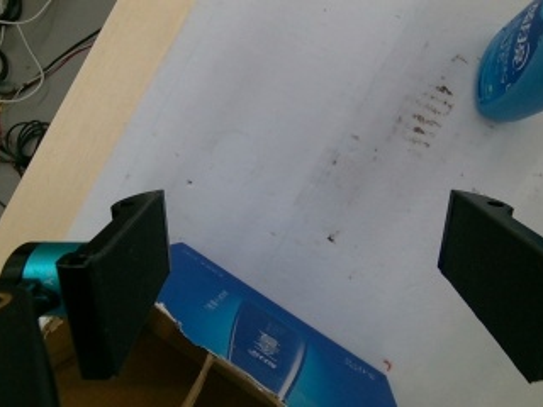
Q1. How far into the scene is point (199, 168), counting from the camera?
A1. approx. 37.9 centimeters

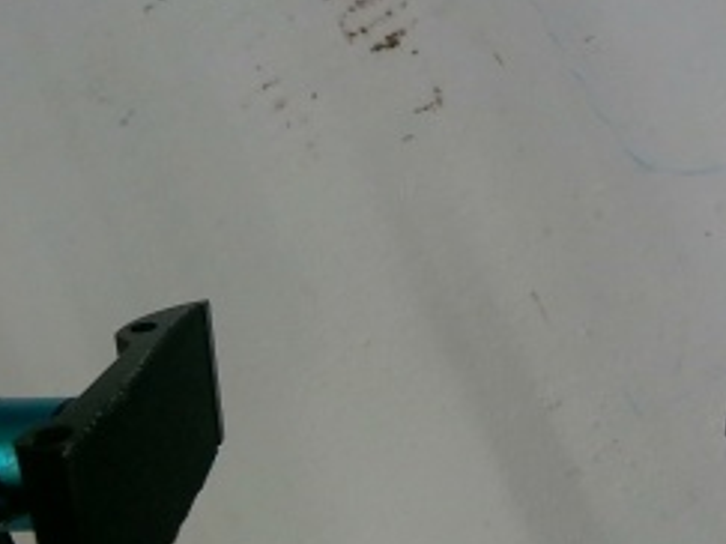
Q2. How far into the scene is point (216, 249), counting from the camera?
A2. approx. 28.0 centimeters

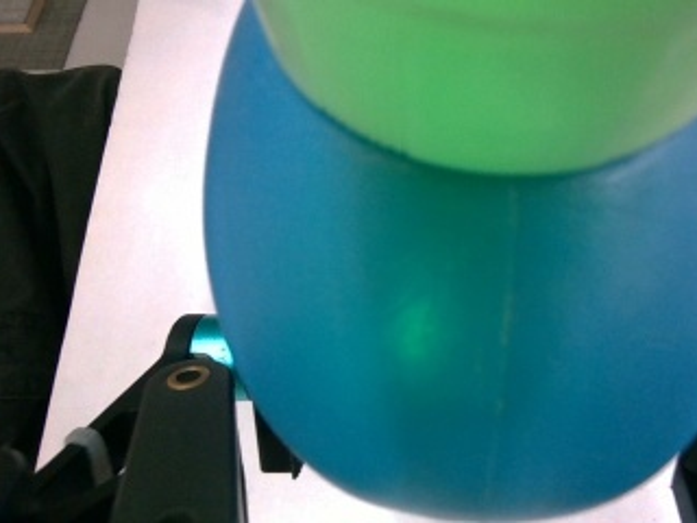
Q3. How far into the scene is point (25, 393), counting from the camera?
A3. approx. 23.8 centimeters

